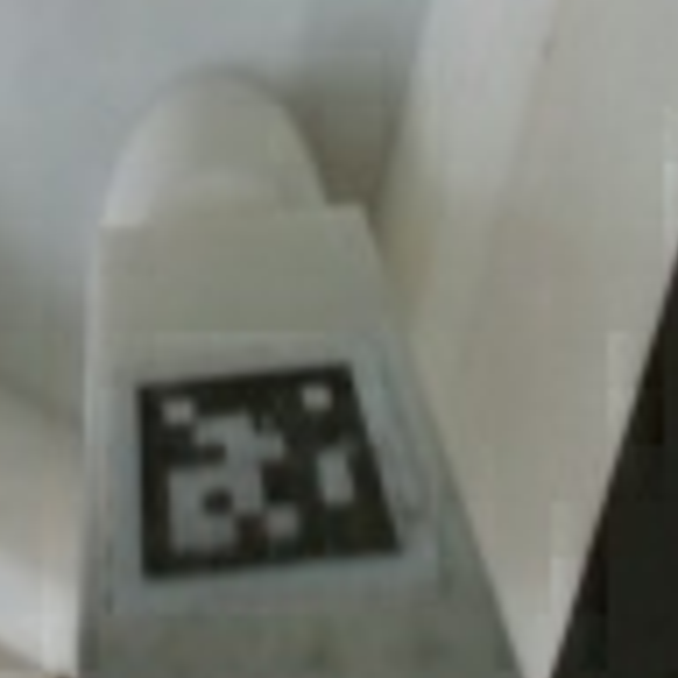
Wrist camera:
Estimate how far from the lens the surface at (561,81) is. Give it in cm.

Around 12.9 cm.

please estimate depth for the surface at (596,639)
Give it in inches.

Estimated at 7.1 in.

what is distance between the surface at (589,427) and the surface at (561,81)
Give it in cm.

That's roughly 2.5 cm.

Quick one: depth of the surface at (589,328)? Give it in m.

0.135 m from the camera.

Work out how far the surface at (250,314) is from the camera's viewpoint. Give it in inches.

Roughly 3.6 in.

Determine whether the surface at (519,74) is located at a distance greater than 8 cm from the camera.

yep

